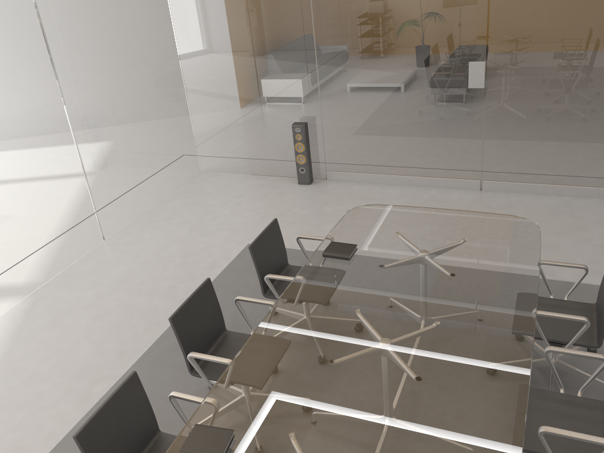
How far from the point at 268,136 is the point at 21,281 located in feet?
10.1

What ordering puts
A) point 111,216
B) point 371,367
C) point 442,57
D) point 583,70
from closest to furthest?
point 371,367 → point 583,70 → point 442,57 → point 111,216

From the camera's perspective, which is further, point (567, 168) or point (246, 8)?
point (246, 8)

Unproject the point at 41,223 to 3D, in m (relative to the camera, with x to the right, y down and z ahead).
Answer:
(-2.30, -0.03, 5.11)

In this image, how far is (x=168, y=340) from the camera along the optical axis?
4278mm

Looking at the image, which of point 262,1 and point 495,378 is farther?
point 262,1

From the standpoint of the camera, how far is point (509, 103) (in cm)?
551

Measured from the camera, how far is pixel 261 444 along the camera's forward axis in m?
2.39

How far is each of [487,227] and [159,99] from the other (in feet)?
13.5

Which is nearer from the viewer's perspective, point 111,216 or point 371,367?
point 371,367

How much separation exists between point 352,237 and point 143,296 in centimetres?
199

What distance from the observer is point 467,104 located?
566 cm

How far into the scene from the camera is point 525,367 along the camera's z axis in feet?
8.65

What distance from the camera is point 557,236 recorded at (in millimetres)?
5045

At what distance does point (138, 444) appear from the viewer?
2766 millimetres

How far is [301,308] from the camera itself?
10.6 feet

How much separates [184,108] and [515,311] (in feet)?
16.4

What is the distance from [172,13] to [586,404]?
5649mm

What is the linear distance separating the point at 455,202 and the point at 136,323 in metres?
3.26

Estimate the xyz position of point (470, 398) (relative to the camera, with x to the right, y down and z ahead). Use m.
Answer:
(0.73, 0.74, 2.51)

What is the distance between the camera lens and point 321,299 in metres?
3.28

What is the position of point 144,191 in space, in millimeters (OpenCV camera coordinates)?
(-1729, -381, 6371)

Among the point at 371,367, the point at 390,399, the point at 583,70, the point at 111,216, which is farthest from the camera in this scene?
the point at 111,216
